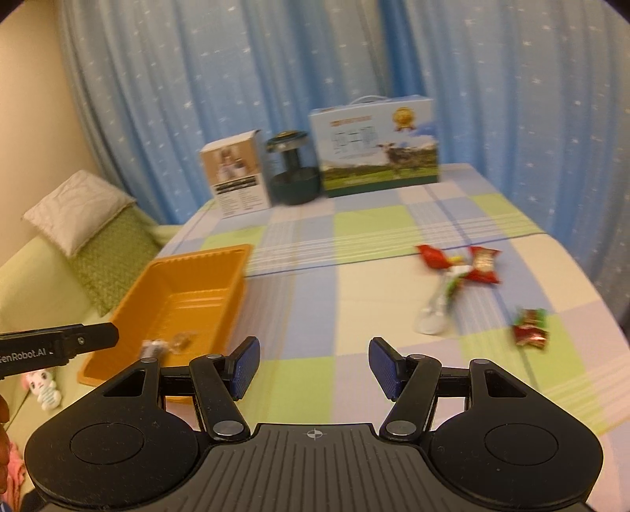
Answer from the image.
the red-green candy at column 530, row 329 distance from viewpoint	0.268 m
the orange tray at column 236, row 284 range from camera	0.380 m
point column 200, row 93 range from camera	0.897 m
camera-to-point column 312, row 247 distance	0.524 m
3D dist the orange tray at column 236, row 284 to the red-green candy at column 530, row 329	0.370 m
